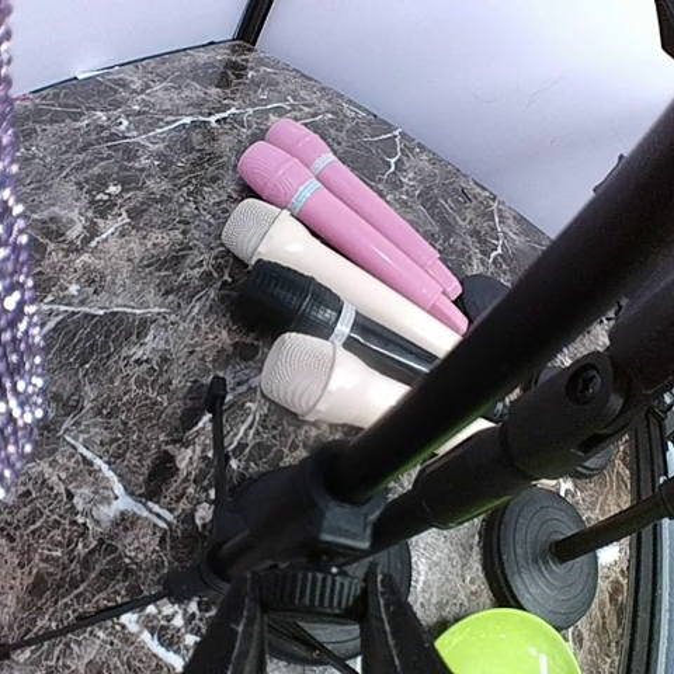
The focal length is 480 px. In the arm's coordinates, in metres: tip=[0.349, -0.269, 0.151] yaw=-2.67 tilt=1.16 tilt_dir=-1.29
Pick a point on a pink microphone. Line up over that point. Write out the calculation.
Pink microphone: at (288, 134)
Going straight down, the gripper lands at: (314, 594)
Offset right in the picture ≈ 0.024 m (as if seen from straight overhead; perspective puts the point's pixel left of the landing spot)
Offset up in the picture ≈ 0.402 m
Picture right, in the arm's axes = (cos(yaw), sin(yaw)) = (cos(-2.67), sin(-2.67)) = (-0.891, -0.454)
Picture up, in the arm's axes = (-sin(yaw), cos(yaw)) = (0.454, -0.891)
Move = offset right * picture right + offset up * picture up = 0.024 * (-0.891, -0.454) + 0.402 * (0.454, -0.891) = (0.161, -0.369) m
Target = tip + move = (0.349, -0.269) + (0.161, -0.369) = (0.510, -0.638) m
Length of the move = sqrt(0.161^2 + (-0.369)^2) = 0.403 m
Already lined up (within 0.02 m)? 0.403 >= 0.02, so no
